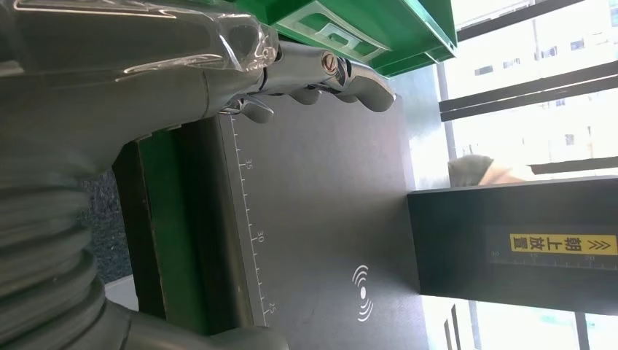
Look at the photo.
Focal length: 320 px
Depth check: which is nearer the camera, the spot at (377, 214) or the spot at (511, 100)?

The spot at (377, 214).

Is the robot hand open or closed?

Open, with fingers extended

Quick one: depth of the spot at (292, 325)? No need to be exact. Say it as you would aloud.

Two hundred twenty-six millimetres.

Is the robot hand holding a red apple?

No, it isn't

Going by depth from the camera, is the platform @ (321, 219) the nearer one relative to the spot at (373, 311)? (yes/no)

Yes.

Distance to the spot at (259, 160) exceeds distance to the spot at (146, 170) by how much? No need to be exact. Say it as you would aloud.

Thirty-one millimetres.

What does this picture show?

A grey robotic hand reaches over a dark flat surface with white ruler markings, with green plastic bins nearby and bright windows in the background.

